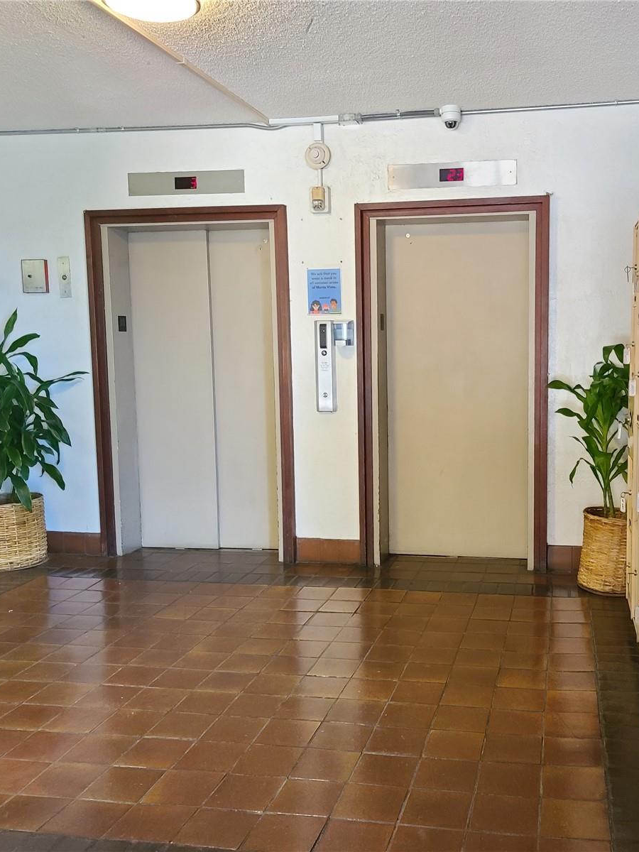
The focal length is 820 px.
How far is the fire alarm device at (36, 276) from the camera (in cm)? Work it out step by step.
Edge pixels: (35, 258), (35, 294)
Real size: about 23.3 cm
Size in the image = 294 - 258 = 36 px
Depth = focal length * real size / size in the image = 820 * 23.3 / 36 = 530.7 cm
